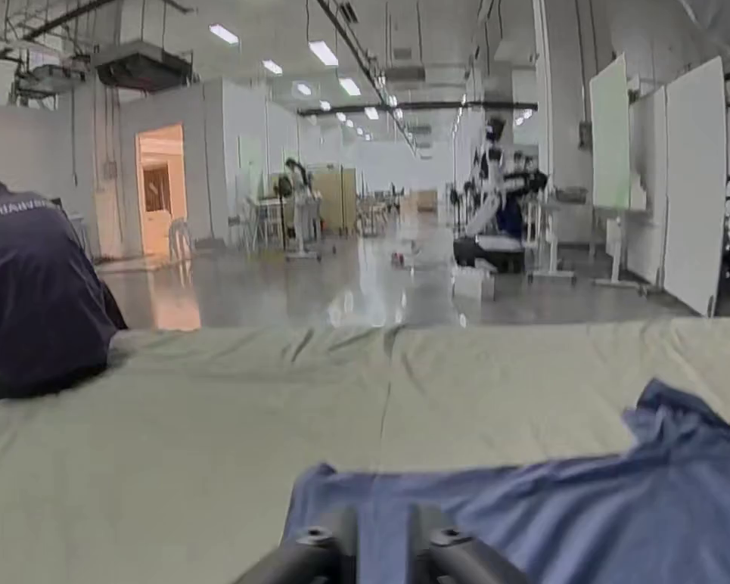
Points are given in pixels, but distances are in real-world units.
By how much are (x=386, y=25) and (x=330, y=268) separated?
479.7 cm

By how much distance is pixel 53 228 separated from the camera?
855mm

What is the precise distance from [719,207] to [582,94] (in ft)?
11.85

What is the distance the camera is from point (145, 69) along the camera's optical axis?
5635mm

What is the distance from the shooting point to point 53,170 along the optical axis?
19.232ft

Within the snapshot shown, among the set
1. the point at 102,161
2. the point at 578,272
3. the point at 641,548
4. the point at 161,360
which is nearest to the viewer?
the point at 641,548

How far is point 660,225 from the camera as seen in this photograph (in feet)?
9.97

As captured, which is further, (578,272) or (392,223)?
(392,223)

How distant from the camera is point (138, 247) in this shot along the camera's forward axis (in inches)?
266.63

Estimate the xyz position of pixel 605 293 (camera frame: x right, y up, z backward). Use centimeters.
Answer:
(200.1, 1.4, -323.6)

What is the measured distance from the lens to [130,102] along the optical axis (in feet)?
21.28

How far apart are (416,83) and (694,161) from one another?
5541 millimetres

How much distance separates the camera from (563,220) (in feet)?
15.94

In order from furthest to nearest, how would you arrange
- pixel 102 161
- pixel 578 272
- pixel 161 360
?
pixel 102 161 > pixel 578 272 > pixel 161 360

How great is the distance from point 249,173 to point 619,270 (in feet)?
18.84

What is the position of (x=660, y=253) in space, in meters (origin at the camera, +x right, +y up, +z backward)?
(2.484, 0.369, -3.088)

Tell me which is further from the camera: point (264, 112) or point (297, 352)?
point (264, 112)

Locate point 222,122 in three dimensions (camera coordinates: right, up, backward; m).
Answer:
(-2.274, 2.720, -6.365)

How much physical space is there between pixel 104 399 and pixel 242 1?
716.2cm

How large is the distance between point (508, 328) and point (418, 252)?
4319mm

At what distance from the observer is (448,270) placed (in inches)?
172.16

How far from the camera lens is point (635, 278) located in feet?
11.84

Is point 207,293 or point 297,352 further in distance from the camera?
point 207,293
